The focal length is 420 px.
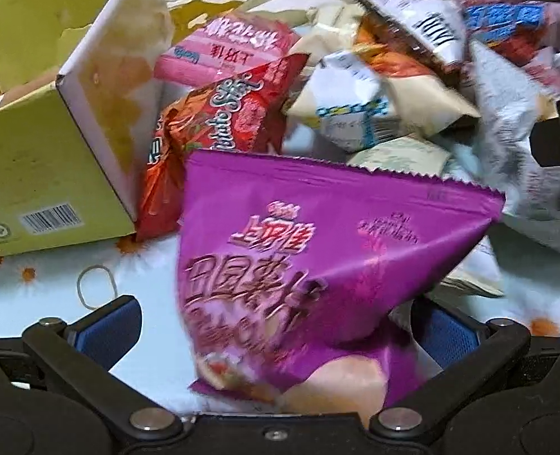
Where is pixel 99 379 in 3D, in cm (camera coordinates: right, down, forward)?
(-3.5, 3.0, 7.4)

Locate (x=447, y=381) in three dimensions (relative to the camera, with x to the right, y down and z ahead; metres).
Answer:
(0.032, 0.030, 0.073)

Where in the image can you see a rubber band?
[98, 288]

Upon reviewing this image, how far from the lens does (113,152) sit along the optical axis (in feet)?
0.74

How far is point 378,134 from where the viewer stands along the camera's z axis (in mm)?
252

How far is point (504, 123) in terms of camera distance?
18.3cm

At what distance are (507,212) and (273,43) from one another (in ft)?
0.68

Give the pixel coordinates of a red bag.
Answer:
(222,127)

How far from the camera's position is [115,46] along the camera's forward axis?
0.23m

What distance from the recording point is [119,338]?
121 millimetres

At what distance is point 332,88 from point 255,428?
21.4 cm

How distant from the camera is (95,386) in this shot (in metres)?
0.07

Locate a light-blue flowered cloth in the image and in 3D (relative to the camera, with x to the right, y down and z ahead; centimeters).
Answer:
(2, 307), at (-19.5, 6.0, 24.6)

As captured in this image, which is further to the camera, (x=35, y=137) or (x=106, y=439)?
(x=35, y=137)

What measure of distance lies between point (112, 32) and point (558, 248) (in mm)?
294

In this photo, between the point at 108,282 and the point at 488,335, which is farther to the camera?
the point at 108,282

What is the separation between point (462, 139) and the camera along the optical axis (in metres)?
0.23

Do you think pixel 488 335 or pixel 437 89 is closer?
pixel 488 335

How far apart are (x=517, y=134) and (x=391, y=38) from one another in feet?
0.46

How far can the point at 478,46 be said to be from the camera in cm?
18.7

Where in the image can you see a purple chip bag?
[328, 257]
